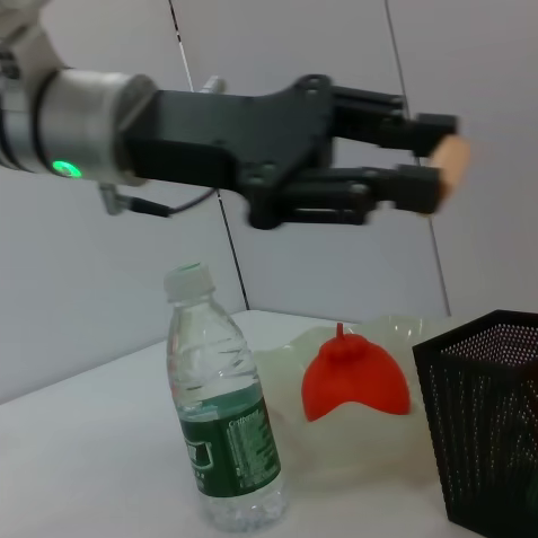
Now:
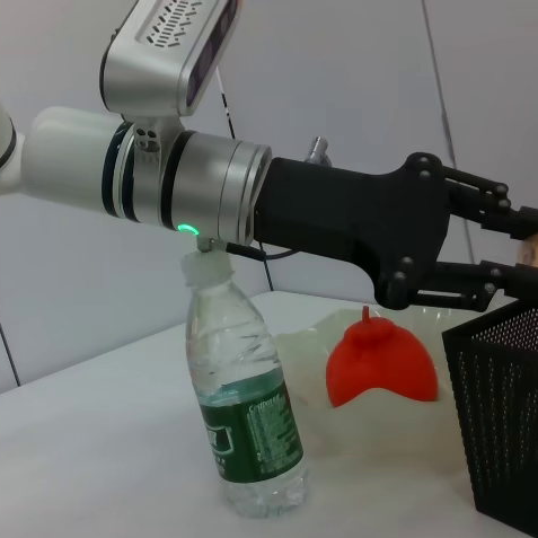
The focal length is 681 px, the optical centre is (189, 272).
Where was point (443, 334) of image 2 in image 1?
[414, 349]
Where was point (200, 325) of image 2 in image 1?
[181, 341]
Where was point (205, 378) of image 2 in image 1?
[186, 393]
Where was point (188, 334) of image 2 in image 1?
[170, 350]
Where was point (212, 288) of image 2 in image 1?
[194, 305]
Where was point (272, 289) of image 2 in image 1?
[249, 308]
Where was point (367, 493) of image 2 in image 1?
[343, 505]
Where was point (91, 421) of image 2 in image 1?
[70, 439]
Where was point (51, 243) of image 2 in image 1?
[29, 262]
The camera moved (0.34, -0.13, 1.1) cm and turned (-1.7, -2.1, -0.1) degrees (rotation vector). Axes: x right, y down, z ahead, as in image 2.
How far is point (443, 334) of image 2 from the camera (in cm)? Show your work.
In image 1: (414, 349)
Lens distortion: small
With the camera's turn undone = (414, 349) rotated by (1.7, 2.1, 0.1) degrees = (441, 330)
Parallax in y = 330 - 334 = -4 px, too small to triangulate
Estimated depth ≈ 37.5 cm
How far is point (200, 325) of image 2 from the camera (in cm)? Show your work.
In image 1: (181, 341)
Lens distortion: small
With the camera's turn undone = (181, 341) rotated by (1.7, 2.1, 0.1) degrees = (206, 321)
Parallax in x = 206 - 200 = 6 px, too small to triangulate
Estimated depth ≈ 43.3 cm
